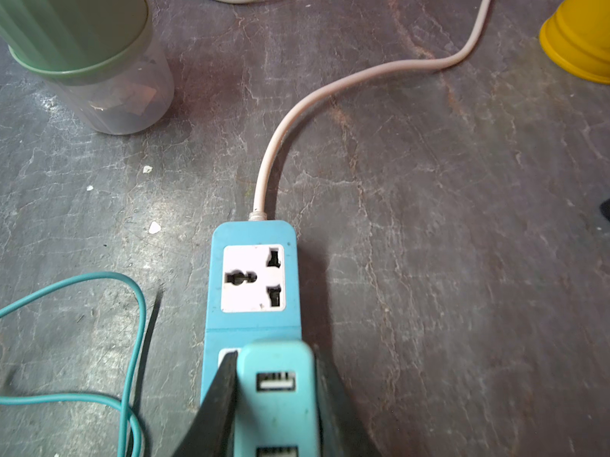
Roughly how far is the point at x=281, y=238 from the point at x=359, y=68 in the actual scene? Around 18.4 centimetres.
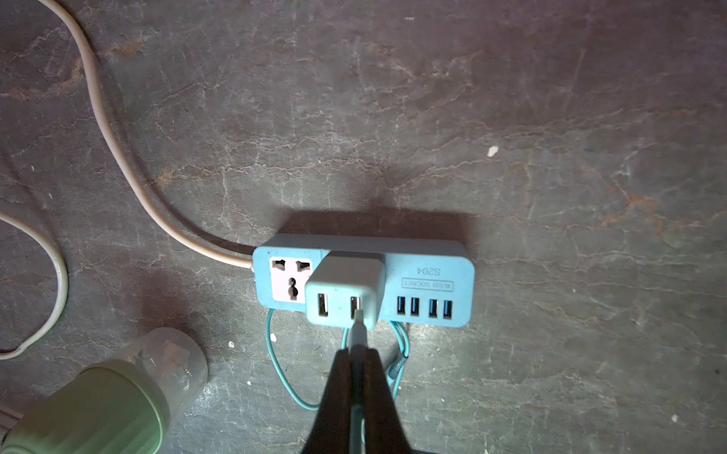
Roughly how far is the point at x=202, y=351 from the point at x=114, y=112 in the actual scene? Around 22.5 centimetres.
